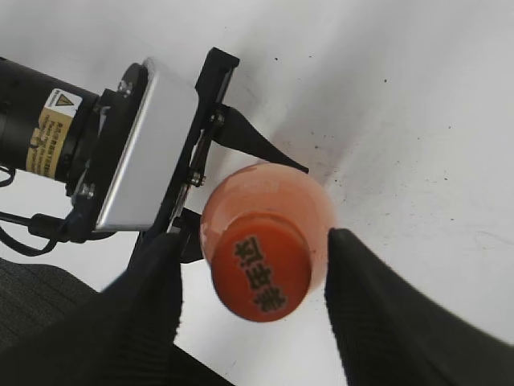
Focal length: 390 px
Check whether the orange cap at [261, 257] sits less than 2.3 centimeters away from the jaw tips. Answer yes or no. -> yes
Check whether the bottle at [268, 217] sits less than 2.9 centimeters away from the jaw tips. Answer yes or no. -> yes
